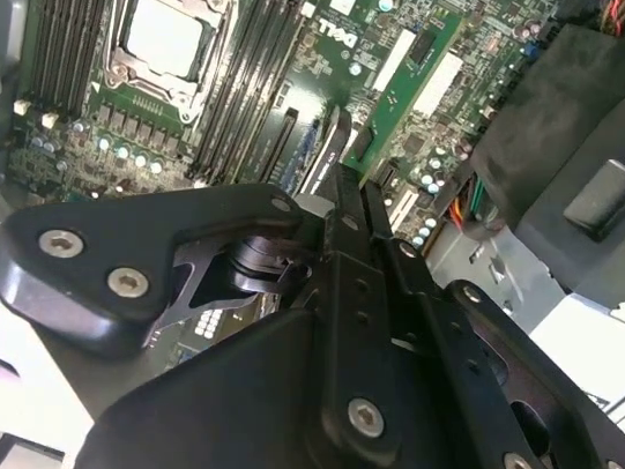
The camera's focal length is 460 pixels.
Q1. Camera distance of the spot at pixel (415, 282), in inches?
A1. Around 4.6 inches.

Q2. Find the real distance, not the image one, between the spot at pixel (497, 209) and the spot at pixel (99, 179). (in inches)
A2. Around 11.5 inches.

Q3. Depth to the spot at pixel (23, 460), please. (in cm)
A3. Around 148.3 centimeters.

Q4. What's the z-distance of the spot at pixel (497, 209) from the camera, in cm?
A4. Around 26.7 centimeters.

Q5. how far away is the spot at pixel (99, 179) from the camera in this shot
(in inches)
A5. Around 14.1 inches.

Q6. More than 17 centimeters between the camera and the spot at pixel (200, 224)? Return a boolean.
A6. False

